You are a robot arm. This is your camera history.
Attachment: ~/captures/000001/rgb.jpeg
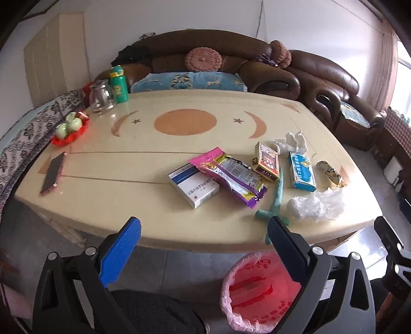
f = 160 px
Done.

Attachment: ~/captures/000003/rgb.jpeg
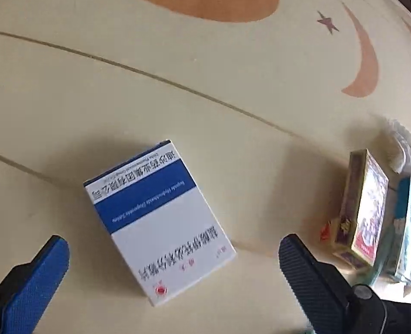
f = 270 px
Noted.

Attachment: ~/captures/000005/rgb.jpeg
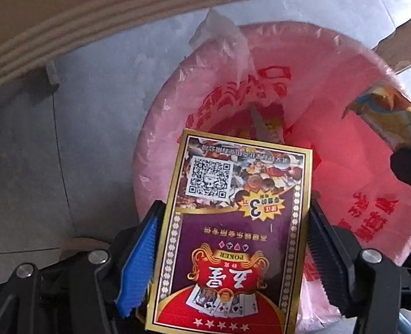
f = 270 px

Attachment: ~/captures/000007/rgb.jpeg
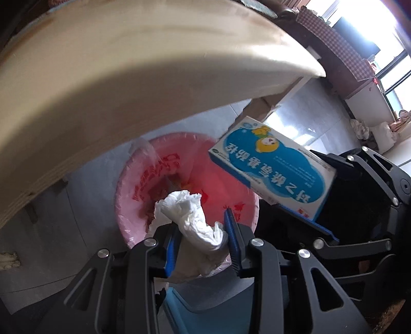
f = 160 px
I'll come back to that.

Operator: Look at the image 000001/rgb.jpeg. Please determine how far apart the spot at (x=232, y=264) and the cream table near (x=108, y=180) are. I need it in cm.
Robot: They're about 59.8 cm apart.
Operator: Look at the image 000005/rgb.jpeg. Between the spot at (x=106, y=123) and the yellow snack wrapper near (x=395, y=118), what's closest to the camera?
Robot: The yellow snack wrapper near (x=395, y=118) is in front.
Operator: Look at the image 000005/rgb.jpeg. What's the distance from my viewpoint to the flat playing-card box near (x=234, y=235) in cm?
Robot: 10.4 cm from the camera.
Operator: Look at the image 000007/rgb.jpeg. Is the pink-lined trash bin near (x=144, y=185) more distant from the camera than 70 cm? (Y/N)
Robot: N
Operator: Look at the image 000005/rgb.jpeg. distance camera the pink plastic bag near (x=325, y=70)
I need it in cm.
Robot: About 23.1 cm from the camera.
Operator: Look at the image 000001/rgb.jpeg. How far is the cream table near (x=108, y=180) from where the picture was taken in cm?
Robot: 32.6 cm, roughly.
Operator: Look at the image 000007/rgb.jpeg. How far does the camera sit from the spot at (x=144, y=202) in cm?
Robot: It's 35.5 cm away.
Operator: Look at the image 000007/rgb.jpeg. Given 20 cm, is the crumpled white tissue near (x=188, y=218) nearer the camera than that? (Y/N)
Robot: Y
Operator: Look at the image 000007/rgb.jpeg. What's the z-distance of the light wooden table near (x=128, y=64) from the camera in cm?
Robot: Somewhere near 7.4 cm.
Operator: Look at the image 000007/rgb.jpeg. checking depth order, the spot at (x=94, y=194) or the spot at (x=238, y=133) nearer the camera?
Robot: The spot at (x=238, y=133), I think.
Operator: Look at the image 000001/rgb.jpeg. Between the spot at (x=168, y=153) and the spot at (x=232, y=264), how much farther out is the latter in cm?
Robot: Just about 22.0 cm.
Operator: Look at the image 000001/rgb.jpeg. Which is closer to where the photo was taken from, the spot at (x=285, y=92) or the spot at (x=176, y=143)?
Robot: The spot at (x=176, y=143) is closest.
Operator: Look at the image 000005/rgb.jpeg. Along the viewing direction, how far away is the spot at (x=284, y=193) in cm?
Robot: The camera is 10.8 cm from the spot at (x=284, y=193).
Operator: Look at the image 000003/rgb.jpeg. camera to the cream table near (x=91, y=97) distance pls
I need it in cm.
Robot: 17.8 cm or so.
